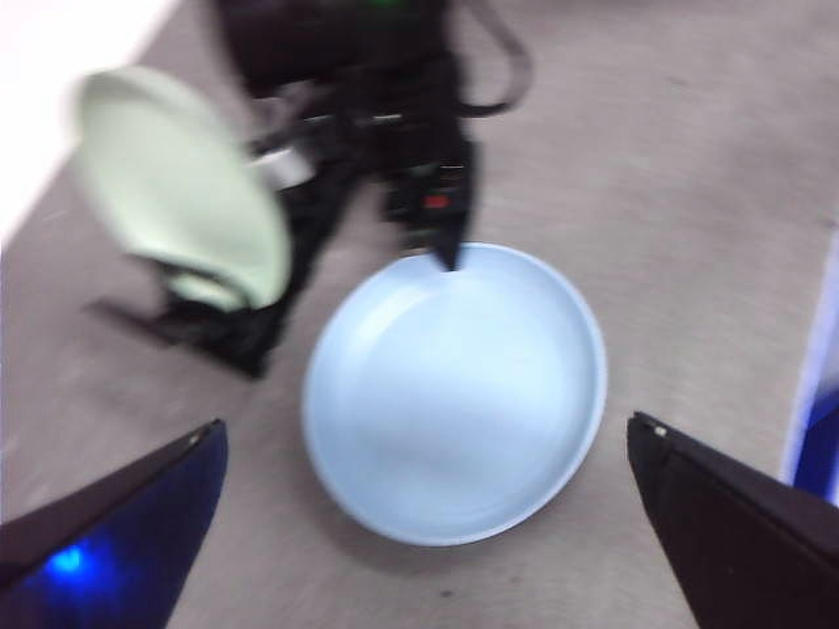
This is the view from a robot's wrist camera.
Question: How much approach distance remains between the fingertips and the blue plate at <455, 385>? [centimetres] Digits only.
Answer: 26.2

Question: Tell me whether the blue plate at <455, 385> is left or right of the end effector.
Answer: right

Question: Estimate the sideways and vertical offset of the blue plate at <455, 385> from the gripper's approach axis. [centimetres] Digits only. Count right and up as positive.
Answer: [1.7, -11.8]

